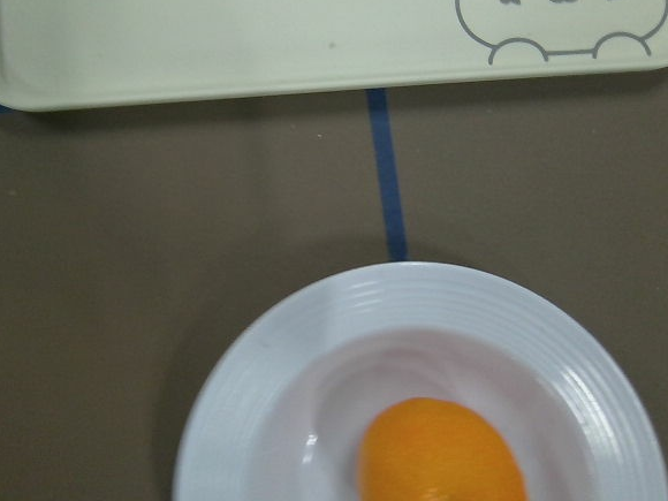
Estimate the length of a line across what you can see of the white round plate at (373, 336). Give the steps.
Real size: about 18.2 cm
Edges: (207, 381), (627, 381)
Apparent size = 627 - 207 = 420 px
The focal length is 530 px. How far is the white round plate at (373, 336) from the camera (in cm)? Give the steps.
Depth = focal length * real size / apparent size = 530 * 18.2 / 420 = 23.0 cm
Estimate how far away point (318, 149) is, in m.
0.270
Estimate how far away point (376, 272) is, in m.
0.232
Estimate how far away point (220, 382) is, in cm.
23.1
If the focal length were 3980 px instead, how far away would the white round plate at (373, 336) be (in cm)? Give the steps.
Depth = focal length * real size / apparent size = 3980 * 18.2 / 420 = 172.5 cm
